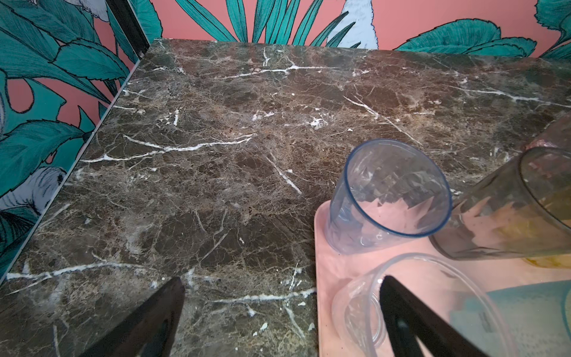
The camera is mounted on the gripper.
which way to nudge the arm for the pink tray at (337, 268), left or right The side of the gripper that the pink tray at (337, 268) is on is the right.
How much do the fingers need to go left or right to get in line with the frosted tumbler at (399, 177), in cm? Lining my fingers up with the frosted tumbler at (399, 177) takes a sideways move of 11.7 centimetres to the right.
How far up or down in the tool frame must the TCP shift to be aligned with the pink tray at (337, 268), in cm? The up/down move of the end effector in its own frame that lines it up with the pink tray at (337, 268) is 13.2 centimetres down.
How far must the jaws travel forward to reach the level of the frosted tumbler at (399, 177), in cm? Along where the gripper points, the separation between its tips and the frosted tumbler at (399, 177) is 10.7 centimetres.
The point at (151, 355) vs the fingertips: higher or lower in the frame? In the frame, the point at (151, 355) appears lower than the fingertips.
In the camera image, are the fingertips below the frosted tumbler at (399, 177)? Yes.
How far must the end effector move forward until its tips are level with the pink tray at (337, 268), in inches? Moving straight along its axis, the tool tip reaches the level of the pink tray at (337, 268) after 4.6 inches.
